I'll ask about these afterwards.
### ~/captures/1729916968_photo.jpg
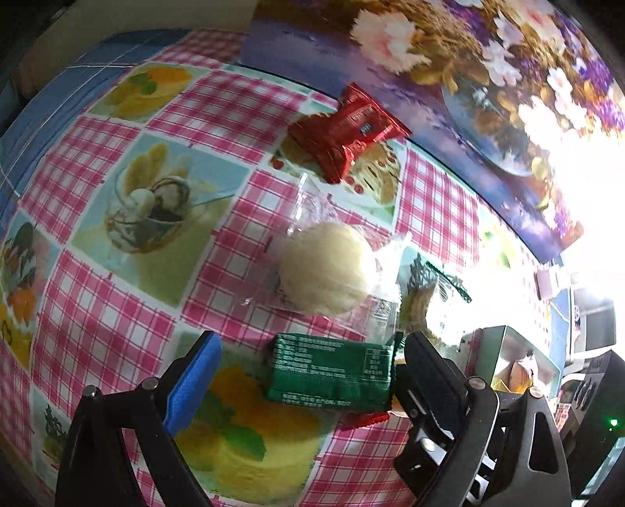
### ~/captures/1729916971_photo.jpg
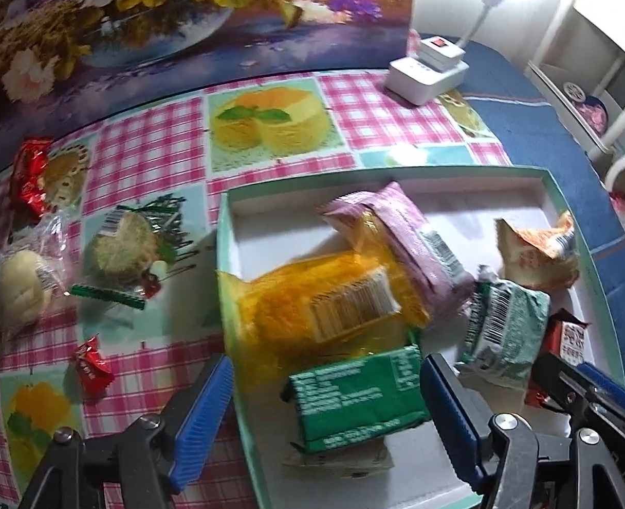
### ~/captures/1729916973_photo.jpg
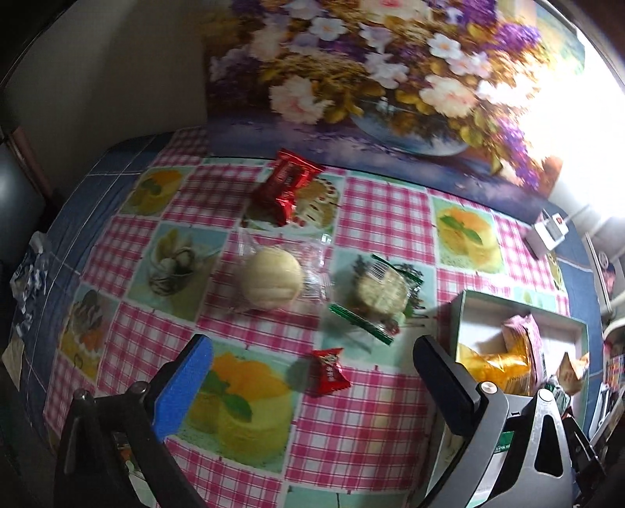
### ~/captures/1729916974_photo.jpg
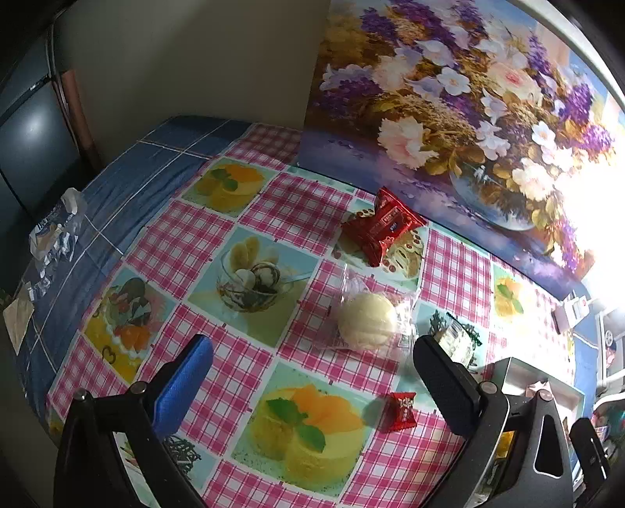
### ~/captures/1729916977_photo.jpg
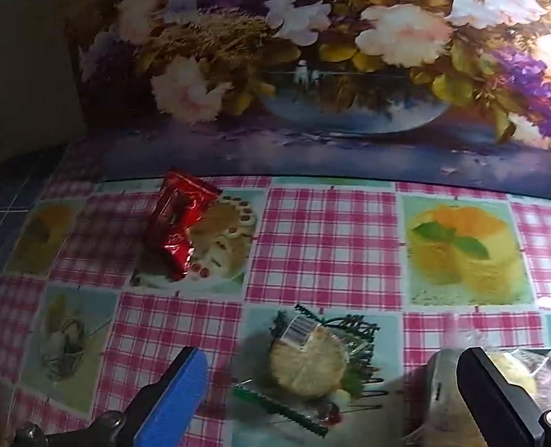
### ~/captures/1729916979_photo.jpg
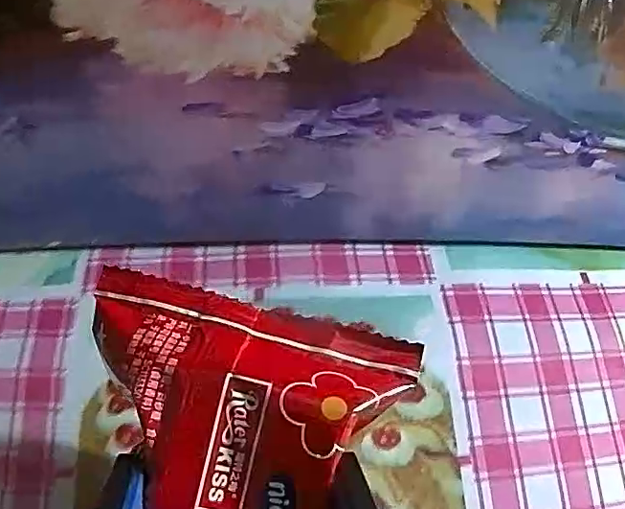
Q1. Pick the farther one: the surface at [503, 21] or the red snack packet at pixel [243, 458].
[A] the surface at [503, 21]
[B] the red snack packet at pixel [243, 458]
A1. [A]

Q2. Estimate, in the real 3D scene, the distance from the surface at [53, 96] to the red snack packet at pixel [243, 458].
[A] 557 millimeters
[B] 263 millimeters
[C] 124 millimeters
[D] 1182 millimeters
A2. [C]

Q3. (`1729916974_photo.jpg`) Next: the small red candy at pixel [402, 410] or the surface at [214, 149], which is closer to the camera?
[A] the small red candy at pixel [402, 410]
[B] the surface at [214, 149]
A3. [A]

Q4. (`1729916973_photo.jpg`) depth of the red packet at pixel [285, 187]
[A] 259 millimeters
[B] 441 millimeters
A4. [A]

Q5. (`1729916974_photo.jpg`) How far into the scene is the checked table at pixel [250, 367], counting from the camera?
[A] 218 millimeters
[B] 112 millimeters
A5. [A]

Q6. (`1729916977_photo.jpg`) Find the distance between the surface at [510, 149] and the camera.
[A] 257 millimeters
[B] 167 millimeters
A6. [A]

